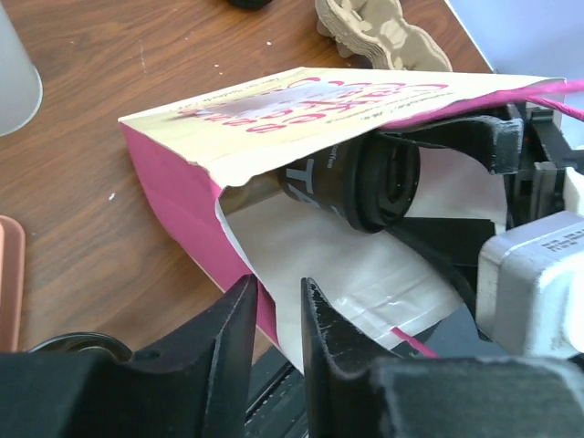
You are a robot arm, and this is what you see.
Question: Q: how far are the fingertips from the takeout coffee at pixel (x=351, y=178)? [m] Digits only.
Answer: 0.118

